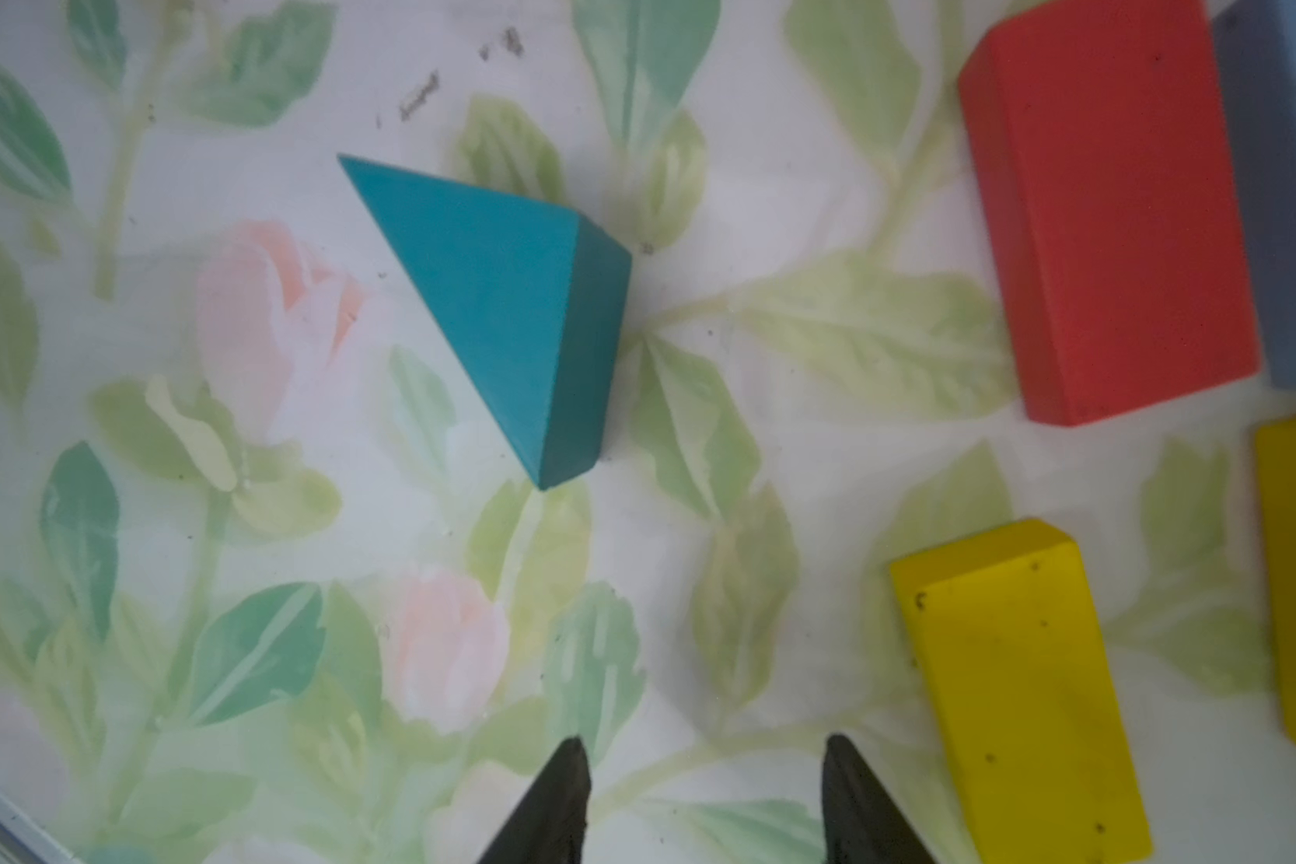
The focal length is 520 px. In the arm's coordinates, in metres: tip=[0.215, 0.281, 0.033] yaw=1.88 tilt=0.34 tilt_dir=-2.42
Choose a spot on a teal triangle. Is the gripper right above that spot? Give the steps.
Teal triangle: at (486, 250)
Where the gripper would land: (721, 679)
Offset right in the picture ≈ -0.035 m
Offset up in the picture ≈ 0.082 m
Picture right, in the arm's axes = (cos(yaw), sin(yaw)) = (cos(1.88), sin(1.88)) = (-0.304, 0.953)
Picture up, in the arm's axes = (-sin(yaw), cos(yaw)) = (-0.953, -0.304)
Move = offset right × picture right + offset up × picture up = -0.035 × (-0.304, 0.953) + 0.082 × (-0.953, -0.304) = (-0.068, -0.058) m
New position = tip + move = (0.215, 0.281) + (-0.068, -0.058) = (0.147, 0.223) m
Distance to move = √((-0.068)² + (-0.058)²) = 0.089 m
Lined up (within 0.02 m)? 0.089 ≥ 0.02, so no
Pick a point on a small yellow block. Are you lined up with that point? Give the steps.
Small yellow block: at (993, 596)
Where the gripper would land: (721, 679)
Offset right in the picture ≈ 0.051 m
Offset up in the picture ≈ 0.028 m
Picture right, in the arm's axes = (cos(yaw), sin(yaw)) = (cos(1.88), sin(1.88)) = (-0.304, 0.953)
Picture up, in the arm's axes = (-sin(yaw), cos(yaw)) = (-0.953, -0.304)
Move = offset right × picture right + offset up × picture up = 0.051 × (-0.304, 0.953) + 0.028 × (-0.953, -0.304) = (-0.042, 0.040) m
New position = tip + move = (0.215, 0.281) + (-0.042, 0.040) = (0.173, 0.321) m
Distance to move = √((-0.042)² + 0.040²) = 0.058 m
Lined up (within 0.02 m)? 0.058 ≥ 0.02, so no
